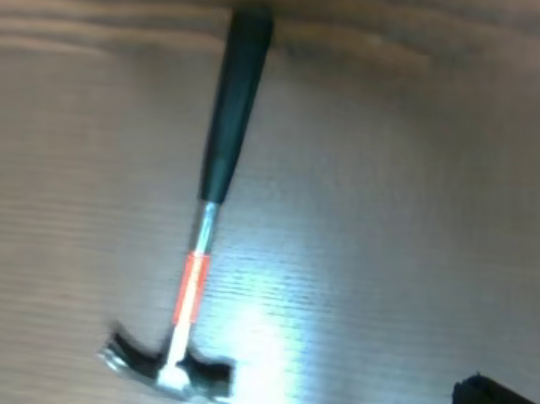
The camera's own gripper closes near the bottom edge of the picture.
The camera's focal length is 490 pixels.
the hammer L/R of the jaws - Left.
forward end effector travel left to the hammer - 110 millimeters.
